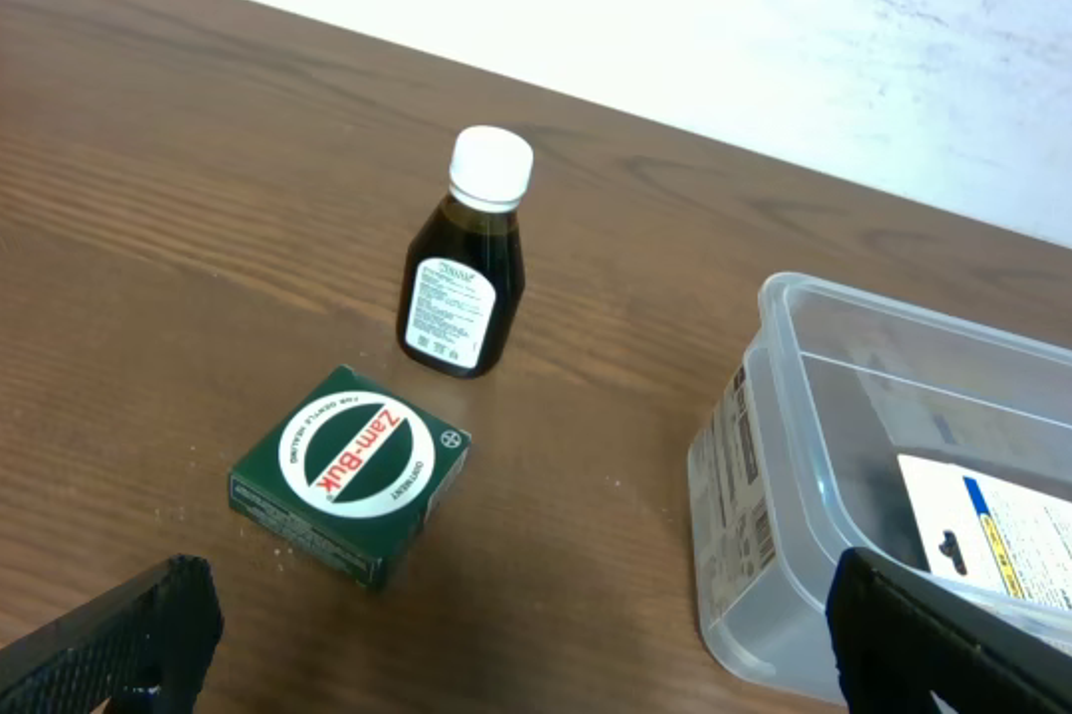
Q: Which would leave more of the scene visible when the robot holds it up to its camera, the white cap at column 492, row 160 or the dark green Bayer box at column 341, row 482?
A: the white cap
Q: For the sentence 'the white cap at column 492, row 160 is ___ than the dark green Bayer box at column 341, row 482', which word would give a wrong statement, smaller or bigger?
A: bigger
